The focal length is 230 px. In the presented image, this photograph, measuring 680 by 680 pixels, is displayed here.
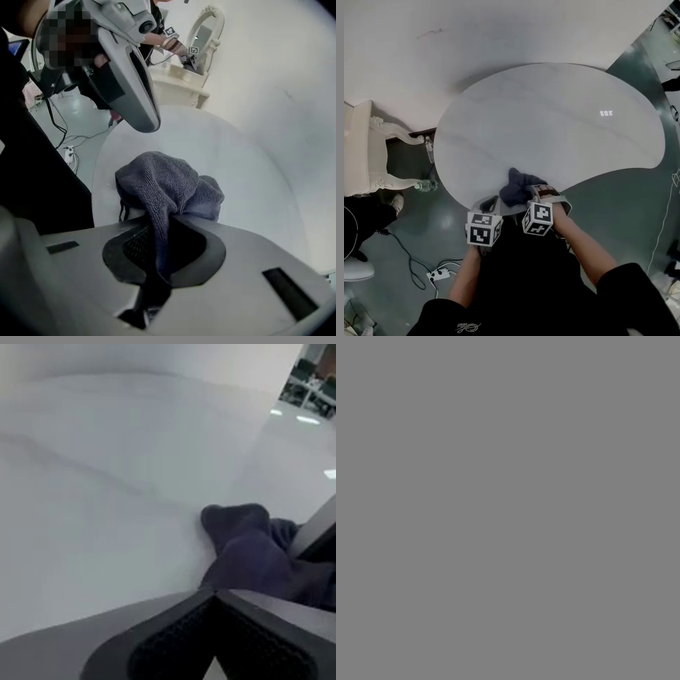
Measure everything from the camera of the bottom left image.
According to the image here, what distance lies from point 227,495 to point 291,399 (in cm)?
548.4

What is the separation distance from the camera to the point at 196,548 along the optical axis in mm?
206

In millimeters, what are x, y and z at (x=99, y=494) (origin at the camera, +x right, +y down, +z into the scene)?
(-68, -16, 226)

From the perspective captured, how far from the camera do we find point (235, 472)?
30.5cm

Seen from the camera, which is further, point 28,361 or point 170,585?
point 28,361

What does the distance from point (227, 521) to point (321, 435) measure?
1.910 ft

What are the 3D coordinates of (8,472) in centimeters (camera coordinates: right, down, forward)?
(-17.1, -3.7, 22.3)

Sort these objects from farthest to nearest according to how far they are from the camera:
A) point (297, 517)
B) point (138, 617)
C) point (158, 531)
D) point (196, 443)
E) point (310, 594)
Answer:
point (196, 443) > point (297, 517) > point (158, 531) > point (310, 594) > point (138, 617)

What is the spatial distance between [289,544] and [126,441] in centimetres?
23.4

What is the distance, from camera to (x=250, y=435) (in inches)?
15.93

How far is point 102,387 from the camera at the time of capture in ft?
1.34

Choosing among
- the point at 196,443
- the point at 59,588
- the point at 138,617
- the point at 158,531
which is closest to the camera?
the point at 138,617

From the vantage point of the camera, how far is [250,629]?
0.08 m

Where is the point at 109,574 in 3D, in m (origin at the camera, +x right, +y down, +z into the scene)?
(-0.045, 0.048, 0.177)

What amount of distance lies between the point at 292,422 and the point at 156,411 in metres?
0.43

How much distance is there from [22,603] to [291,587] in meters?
0.18

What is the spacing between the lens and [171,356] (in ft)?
1.65

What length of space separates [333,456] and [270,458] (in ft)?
0.82

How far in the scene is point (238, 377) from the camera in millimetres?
617

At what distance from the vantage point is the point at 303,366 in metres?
3.82

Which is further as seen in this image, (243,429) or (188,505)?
(243,429)

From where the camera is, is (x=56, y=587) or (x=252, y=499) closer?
(x=56, y=587)

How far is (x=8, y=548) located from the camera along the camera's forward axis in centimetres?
17.2
